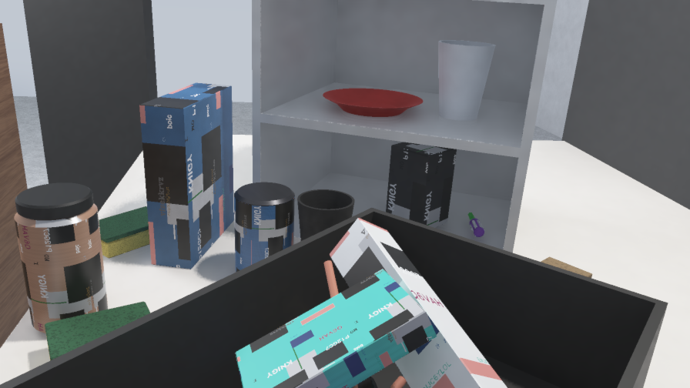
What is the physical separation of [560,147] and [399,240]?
0.937 m

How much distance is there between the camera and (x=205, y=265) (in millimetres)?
736

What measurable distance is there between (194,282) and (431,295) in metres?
0.359

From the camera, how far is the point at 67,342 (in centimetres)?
51.7

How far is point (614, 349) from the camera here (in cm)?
49.8

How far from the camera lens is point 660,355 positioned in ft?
1.979

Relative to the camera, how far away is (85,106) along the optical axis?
2076mm

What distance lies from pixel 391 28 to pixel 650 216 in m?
0.558

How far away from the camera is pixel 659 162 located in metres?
1.109

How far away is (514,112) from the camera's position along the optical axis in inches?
33.85

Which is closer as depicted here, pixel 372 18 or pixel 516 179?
pixel 516 179

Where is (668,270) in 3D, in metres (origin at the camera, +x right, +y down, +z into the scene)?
(0.456, 0.108, 0.793)

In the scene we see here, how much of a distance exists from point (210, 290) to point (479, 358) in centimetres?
21.2

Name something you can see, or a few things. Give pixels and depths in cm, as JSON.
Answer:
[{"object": "cup", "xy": [463, 77], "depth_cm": 75.7}, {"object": "plate", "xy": [373, 101], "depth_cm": 85.3}, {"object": "screwdriver", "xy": [476, 225], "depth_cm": 83.5}, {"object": "box", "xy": [188, 172], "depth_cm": 68.1}]

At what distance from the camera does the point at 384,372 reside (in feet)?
1.796

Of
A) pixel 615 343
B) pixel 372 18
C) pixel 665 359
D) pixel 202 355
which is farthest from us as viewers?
pixel 372 18

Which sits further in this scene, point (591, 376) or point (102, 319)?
point (102, 319)

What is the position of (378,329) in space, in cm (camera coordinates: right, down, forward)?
(2.1, 8.7, 35.9)
